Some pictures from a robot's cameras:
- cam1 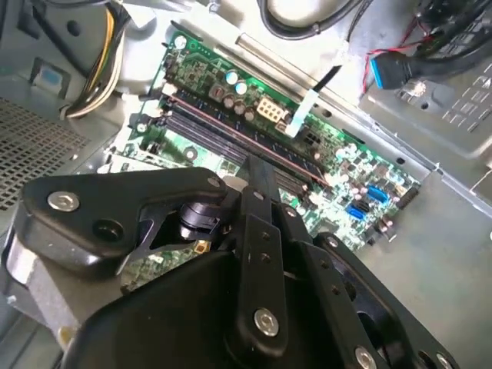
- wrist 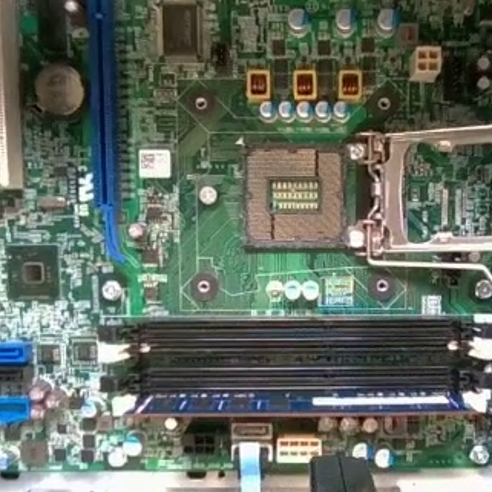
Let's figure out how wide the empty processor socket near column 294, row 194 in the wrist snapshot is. around 4.0 centimeters
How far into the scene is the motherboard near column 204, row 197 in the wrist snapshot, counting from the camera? around 24.8 centimeters
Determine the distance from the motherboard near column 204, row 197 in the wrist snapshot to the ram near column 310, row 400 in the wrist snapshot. around 9.3 centimeters
